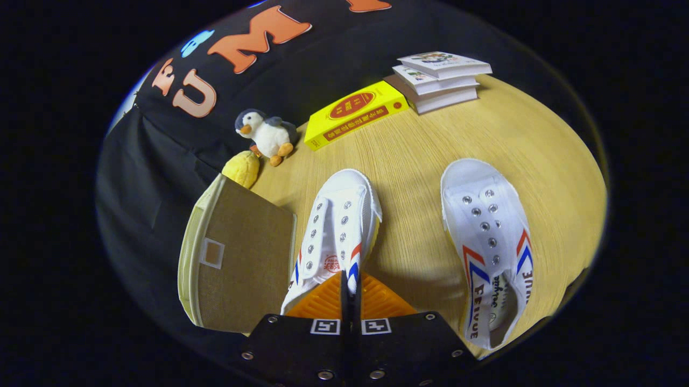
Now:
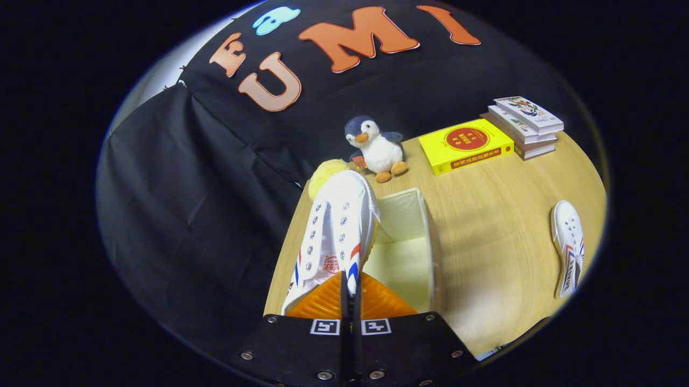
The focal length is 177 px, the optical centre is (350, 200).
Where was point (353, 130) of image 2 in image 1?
[238, 125]
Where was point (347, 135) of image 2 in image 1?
[236, 130]
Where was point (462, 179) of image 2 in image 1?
[334, 151]
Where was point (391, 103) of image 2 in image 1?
[290, 87]
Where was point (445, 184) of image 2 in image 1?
[319, 159]
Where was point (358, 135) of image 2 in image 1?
[241, 128]
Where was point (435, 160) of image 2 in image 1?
[310, 135]
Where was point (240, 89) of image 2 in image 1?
[174, 104]
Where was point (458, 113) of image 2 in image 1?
[363, 82]
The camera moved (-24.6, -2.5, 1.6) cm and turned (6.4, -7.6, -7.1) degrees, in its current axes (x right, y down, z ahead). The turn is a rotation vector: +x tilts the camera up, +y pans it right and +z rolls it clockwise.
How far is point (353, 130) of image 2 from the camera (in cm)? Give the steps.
Match in image 1: (238, 125)
Lens distortion: too large to triangulate
Depth: about 44.1 cm
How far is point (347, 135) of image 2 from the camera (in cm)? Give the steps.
Match in image 1: (236, 130)
Lens distortion: too large to triangulate
Depth: about 45.9 cm
